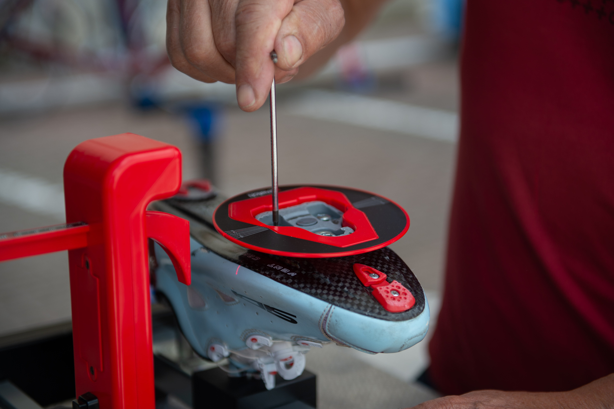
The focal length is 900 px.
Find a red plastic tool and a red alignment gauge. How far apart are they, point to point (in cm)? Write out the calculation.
Red plastic tool: at (300, 198), depth ≈ 55.5 cm
Red alignment gauge: at (312, 222), depth ≈ 53.0 cm
Gap across the image ≈ 1.6 cm
Depth gap = 55.5 - 53.0 = 2.5 cm
Straight-line distance = √(gap across the image² + depth gap²) = √(1.6² + 2.5²) = 3.0 cm
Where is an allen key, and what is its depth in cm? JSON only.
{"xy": [274, 151], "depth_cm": 50.3}
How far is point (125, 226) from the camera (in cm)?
47.0
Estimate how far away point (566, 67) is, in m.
0.645
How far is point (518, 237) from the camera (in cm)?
70.3
